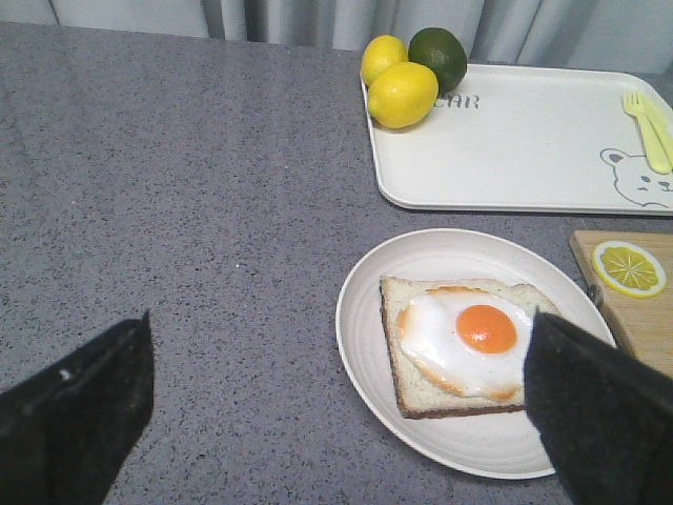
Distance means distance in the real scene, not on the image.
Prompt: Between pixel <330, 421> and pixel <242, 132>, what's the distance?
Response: Best guess: 0.322 m.

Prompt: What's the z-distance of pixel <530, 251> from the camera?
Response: 0.420 m, roughly.

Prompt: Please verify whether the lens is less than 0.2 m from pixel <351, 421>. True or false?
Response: false

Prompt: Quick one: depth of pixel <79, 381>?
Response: That's 0.079 m.

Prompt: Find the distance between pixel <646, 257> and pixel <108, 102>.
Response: Close to 0.545 m.

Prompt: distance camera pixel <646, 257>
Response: It's about 0.439 m away.

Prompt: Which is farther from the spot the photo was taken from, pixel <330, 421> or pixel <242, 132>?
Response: That would be pixel <242, 132>.

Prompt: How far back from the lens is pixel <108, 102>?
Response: Its depth is about 0.559 m.

